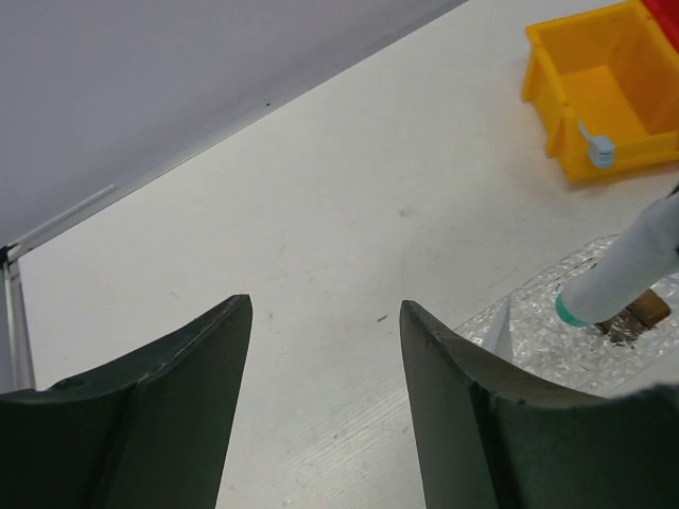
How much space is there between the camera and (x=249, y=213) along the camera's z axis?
532 mm

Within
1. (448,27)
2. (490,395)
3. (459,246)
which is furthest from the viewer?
(448,27)

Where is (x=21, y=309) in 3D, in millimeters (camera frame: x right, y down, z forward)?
(-424, 67, 554)

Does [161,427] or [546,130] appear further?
[546,130]

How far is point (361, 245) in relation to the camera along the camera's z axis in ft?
1.569

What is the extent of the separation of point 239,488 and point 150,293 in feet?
0.832

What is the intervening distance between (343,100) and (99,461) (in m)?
0.583

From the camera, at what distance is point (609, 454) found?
0.126ft

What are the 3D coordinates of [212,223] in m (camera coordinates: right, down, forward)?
(-0.161, -0.046, 0.539)

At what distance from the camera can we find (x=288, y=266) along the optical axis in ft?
1.597

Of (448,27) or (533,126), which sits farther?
(448,27)

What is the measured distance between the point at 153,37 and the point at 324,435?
0.488 m

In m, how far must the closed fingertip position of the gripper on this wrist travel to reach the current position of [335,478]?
0.295

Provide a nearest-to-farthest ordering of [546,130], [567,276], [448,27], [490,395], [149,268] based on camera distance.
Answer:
[490,395]
[567,276]
[546,130]
[149,268]
[448,27]

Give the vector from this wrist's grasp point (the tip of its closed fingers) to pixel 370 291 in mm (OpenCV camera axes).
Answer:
(41, 17, 303)

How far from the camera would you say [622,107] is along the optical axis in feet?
1.573

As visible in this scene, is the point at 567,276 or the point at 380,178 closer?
the point at 567,276

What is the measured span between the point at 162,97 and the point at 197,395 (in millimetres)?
558

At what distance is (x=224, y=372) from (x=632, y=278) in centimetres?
18.5

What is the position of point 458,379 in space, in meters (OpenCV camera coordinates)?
(0.023, 0.022, 0.078)

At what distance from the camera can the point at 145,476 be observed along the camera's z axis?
73 mm

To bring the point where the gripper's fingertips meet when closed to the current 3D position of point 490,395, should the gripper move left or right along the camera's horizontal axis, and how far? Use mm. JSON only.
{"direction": "right", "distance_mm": 30}

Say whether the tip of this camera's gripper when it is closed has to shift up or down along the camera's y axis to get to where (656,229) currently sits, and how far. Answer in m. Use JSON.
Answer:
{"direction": "up", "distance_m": 0.029}

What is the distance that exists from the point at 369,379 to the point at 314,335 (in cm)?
7.5

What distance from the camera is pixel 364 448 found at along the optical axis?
38.6cm

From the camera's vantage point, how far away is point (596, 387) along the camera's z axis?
14.34 inches

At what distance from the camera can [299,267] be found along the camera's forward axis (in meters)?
0.484
